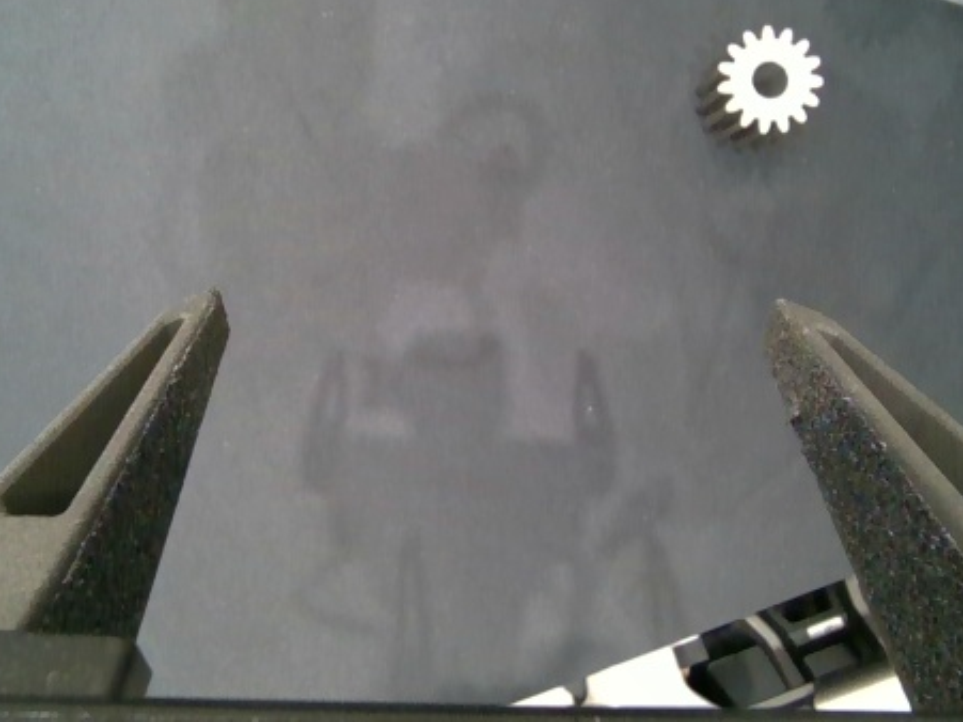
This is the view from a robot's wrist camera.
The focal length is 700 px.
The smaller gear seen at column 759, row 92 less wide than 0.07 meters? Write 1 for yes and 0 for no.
1
